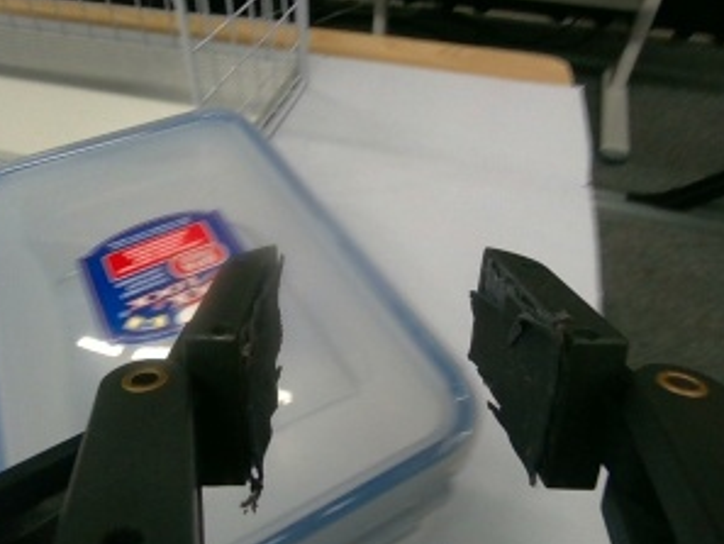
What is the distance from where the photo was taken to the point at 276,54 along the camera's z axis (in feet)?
1.293

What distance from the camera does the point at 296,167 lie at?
0.324 m

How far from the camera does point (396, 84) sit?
0.392 meters

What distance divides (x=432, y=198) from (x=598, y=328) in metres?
0.235

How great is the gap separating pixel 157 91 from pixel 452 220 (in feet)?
0.731

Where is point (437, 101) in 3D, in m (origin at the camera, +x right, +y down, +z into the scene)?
(0.053, -0.120, 0.377)

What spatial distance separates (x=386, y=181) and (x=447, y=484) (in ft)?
0.585

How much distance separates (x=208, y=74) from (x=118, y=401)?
0.357m

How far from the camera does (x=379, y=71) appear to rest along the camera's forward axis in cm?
40.2

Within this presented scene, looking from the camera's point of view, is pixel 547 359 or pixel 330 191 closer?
pixel 547 359

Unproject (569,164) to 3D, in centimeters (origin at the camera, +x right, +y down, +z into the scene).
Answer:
(12.6, -6.6, 33.1)

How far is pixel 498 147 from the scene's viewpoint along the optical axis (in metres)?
0.341

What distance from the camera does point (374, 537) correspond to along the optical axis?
0.602 feet

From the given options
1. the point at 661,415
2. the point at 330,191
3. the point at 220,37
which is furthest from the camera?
the point at 220,37

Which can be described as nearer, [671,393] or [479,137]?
[671,393]

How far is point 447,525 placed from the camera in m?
0.188

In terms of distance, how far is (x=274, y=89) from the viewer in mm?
360

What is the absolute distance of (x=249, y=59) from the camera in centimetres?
38.9

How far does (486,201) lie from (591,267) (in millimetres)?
66

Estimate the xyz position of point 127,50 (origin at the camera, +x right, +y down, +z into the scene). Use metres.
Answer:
(-0.181, -0.172, 0.396)

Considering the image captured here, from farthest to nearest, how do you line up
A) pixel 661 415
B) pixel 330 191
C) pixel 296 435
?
pixel 330 191 → pixel 296 435 → pixel 661 415

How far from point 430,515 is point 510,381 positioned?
11.9cm

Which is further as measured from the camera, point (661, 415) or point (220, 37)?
point (220, 37)
